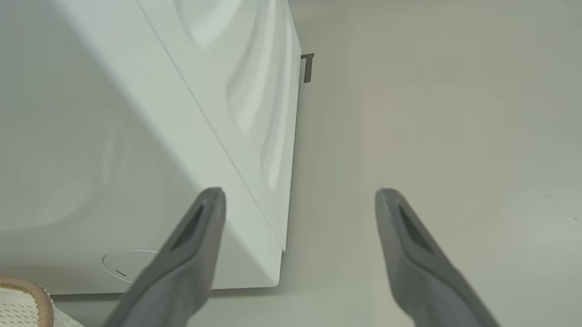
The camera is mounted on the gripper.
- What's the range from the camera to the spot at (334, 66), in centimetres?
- Roughly 75.3 centimetres from the viewpoint.
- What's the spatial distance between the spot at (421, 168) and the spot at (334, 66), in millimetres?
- Estimated: 312 millimetres.
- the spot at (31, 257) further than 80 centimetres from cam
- No
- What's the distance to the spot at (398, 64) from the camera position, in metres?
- 0.703 metres or so.
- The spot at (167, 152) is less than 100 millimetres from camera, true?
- No
